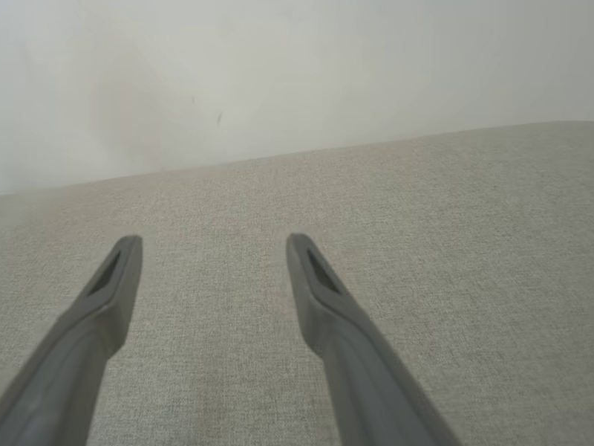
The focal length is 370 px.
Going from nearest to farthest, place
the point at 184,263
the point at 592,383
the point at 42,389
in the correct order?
the point at 42,389 < the point at 592,383 < the point at 184,263

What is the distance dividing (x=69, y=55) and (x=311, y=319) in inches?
21.00

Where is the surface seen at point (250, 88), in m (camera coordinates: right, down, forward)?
(-0.063, -0.183, 0.495)

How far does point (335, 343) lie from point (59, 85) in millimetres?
559

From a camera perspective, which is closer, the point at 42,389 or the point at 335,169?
the point at 42,389

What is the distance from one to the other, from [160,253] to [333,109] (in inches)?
13.98

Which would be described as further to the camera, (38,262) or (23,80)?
(23,80)

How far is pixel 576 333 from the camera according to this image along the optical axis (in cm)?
19.0

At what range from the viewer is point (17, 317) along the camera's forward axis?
0.671 ft

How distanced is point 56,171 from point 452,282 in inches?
22.72

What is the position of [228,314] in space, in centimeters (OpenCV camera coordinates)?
(-3.9, 5.2, 20.2)

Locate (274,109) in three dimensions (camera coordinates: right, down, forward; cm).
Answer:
(-3.2, -15.8, 51.3)

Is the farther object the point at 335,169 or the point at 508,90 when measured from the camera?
the point at 508,90

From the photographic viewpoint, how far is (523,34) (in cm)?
48.6

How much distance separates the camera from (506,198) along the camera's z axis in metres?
0.286

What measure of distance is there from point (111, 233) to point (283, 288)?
0.516 ft

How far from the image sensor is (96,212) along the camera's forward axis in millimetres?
310

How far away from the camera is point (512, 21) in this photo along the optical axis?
0.477m

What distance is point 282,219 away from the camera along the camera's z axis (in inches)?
10.85

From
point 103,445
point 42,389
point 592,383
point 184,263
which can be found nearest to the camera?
point 42,389

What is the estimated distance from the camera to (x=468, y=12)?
0.469m

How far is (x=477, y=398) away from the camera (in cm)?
16.5

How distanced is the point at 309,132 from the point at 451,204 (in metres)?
0.293
